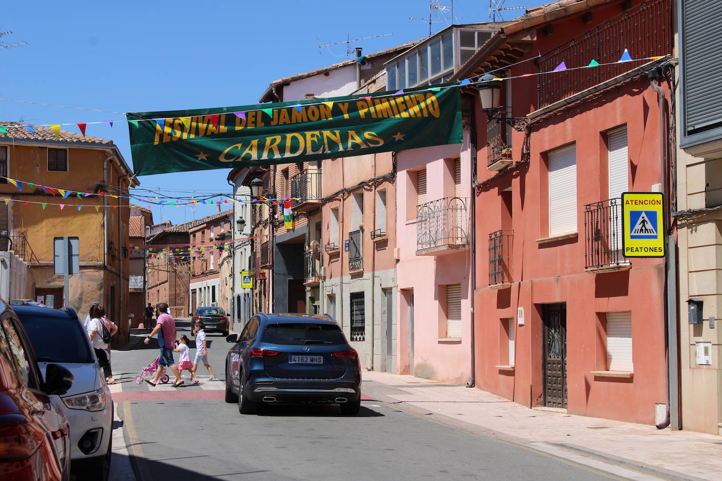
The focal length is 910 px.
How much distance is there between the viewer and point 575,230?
658 inches

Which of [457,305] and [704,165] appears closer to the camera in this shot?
[704,165]

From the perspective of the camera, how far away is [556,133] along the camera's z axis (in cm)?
1708

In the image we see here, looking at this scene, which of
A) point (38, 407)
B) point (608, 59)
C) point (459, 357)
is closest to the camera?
point (38, 407)

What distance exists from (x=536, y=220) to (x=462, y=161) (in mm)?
5068

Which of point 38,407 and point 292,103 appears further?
point 292,103

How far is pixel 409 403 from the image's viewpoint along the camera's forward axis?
1788 centimetres

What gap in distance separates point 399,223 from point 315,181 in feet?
30.7

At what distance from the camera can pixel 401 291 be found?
26812mm

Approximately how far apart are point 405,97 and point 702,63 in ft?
17.5

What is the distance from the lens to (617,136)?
1547 cm

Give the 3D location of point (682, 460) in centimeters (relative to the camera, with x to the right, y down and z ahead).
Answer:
(370, 253, 1049)

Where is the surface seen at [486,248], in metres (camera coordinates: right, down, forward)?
(2.90, 0.18, 21.11)

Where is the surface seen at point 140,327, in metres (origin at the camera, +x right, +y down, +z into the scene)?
(-17.33, 6.82, 71.50)

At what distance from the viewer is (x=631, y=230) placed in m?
13.5

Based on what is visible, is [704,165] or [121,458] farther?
[704,165]

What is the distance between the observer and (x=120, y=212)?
43.8m

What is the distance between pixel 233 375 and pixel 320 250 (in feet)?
65.0

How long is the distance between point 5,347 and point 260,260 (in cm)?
4238

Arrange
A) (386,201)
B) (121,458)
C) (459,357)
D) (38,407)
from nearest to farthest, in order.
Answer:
(38,407) < (121,458) < (459,357) < (386,201)

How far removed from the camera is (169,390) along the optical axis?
19.0 metres

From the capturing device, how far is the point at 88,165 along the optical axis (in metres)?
38.3

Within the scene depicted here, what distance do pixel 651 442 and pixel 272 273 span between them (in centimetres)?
3217
